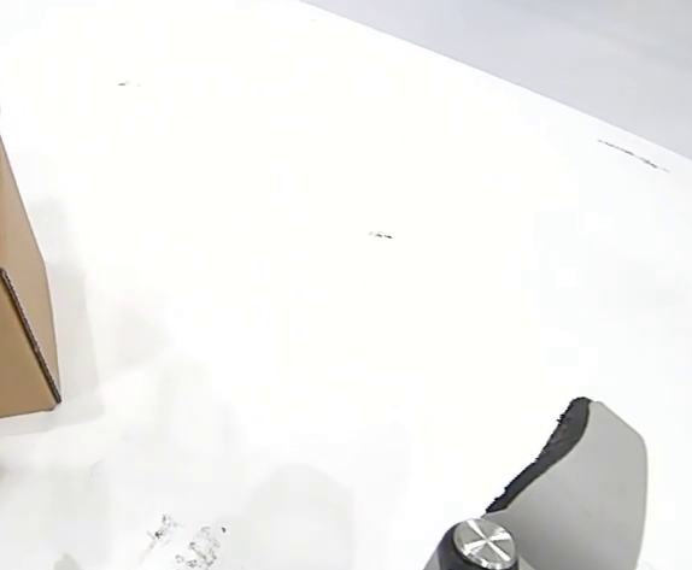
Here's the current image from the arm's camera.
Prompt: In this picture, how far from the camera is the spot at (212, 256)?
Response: ~10.3 inches.

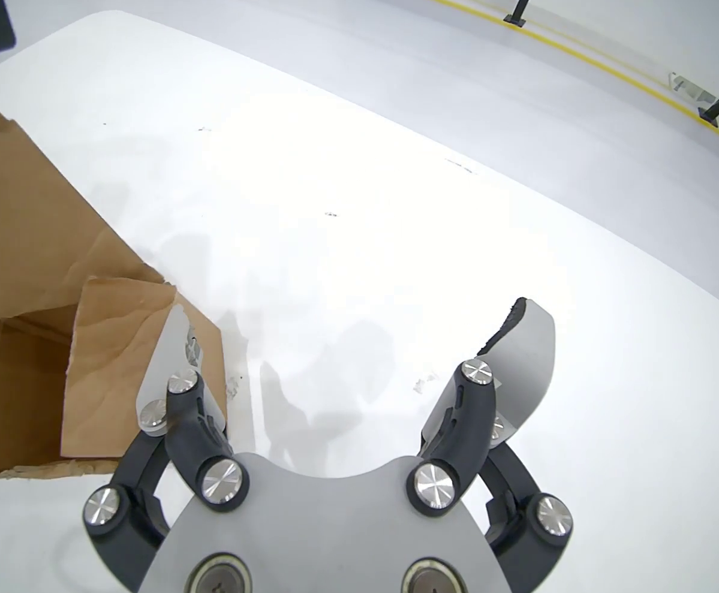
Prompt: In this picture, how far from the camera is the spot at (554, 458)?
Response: ~7.7 inches.

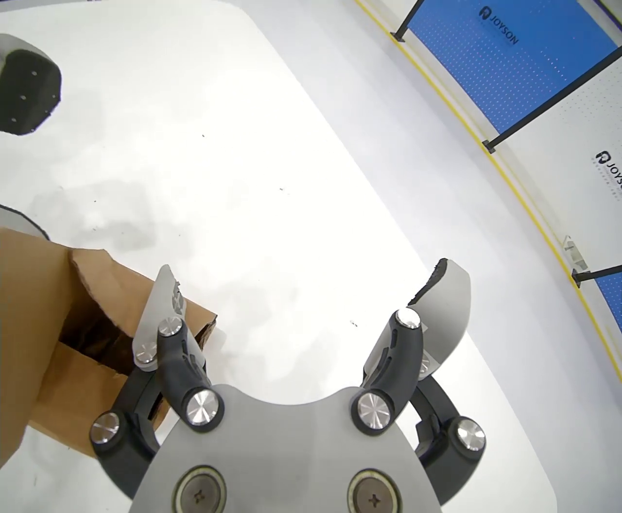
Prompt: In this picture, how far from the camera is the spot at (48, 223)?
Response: ~7.7 inches.

